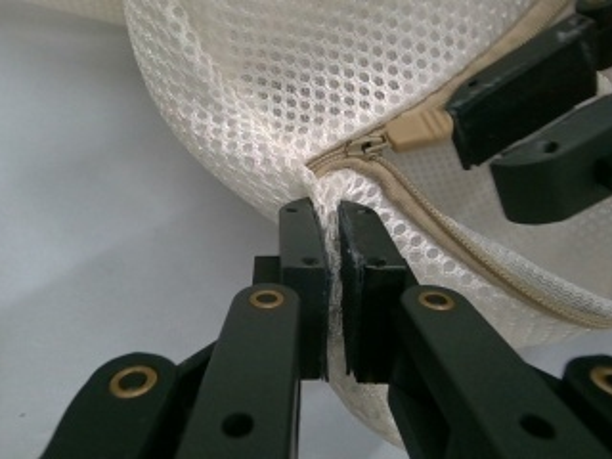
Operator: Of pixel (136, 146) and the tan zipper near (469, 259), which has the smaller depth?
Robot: The tan zipper near (469, 259)
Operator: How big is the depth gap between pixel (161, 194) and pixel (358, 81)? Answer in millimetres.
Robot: 49 mm
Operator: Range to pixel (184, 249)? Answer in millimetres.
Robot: 165 mm
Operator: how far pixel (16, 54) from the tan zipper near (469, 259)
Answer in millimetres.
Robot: 215 mm
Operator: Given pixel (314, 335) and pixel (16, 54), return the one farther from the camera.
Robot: Pixel (16, 54)
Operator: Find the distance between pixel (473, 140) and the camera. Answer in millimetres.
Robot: 116 mm
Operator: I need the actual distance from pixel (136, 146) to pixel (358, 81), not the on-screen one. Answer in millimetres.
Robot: 108 mm
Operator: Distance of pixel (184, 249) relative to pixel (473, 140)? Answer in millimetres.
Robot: 112 mm
